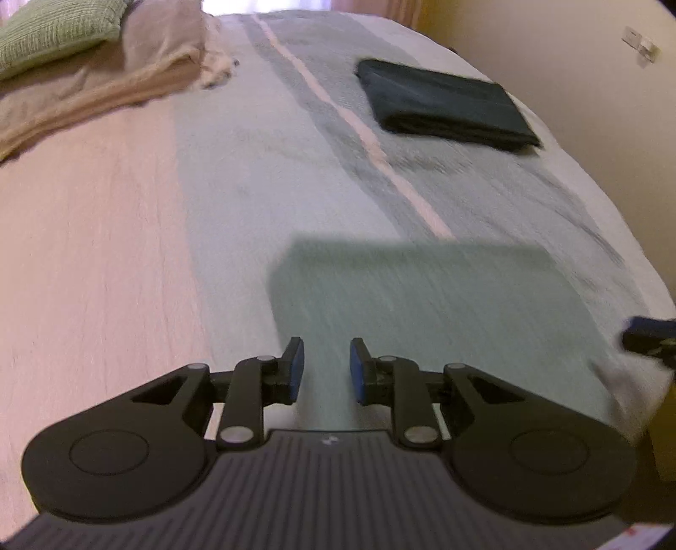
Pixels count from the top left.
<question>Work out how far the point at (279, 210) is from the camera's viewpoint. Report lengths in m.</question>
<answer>Approximately 0.320m.</answer>
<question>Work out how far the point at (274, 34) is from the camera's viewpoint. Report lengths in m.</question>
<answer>Approximately 0.689m.</answer>
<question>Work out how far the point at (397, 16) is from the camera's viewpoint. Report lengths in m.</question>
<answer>Approximately 1.353m.</answer>
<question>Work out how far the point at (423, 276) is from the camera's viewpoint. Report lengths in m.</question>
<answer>Approximately 0.259m.</answer>
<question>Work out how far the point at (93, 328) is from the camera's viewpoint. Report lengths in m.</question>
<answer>Approximately 0.228m.</answer>
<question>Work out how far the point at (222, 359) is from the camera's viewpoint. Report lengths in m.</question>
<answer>Approximately 0.228m.</answer>
